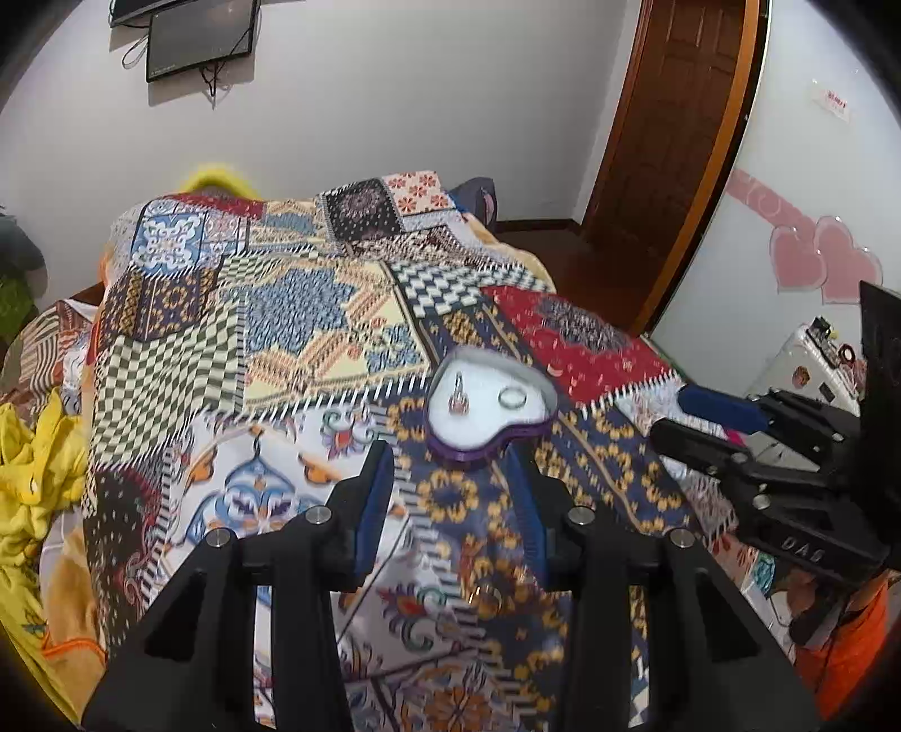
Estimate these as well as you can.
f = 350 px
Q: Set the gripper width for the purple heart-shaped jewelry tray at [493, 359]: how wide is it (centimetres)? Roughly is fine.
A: ~9 centimetres
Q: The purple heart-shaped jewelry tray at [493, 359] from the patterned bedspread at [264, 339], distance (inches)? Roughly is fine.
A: ~9 inches
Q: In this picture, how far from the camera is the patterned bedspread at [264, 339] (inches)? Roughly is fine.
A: ~12 inches
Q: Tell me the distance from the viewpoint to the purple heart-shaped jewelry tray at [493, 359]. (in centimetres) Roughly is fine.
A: ~28 centimetres
